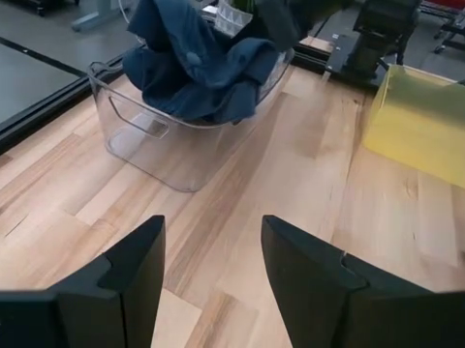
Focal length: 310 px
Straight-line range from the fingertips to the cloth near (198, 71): 25.0 cm.
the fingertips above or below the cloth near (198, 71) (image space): Below.
